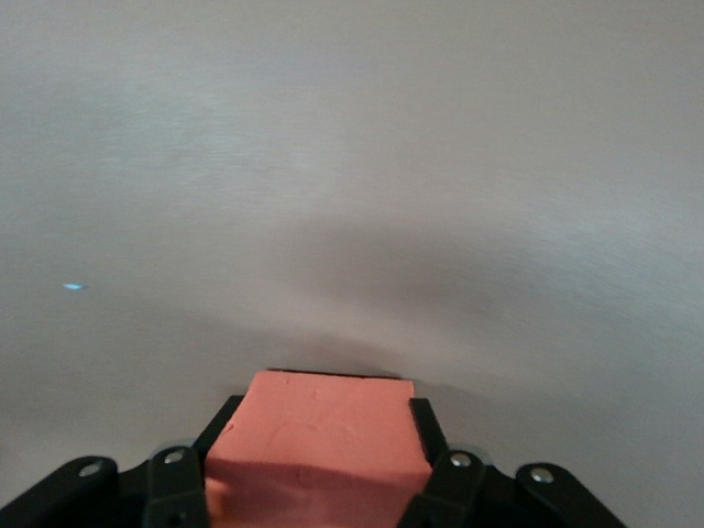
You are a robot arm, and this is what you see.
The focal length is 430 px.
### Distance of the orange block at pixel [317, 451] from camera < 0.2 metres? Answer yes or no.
Yes.

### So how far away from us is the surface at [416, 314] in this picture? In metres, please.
0.172 metres.

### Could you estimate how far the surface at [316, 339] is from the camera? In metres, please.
0.174 metres.

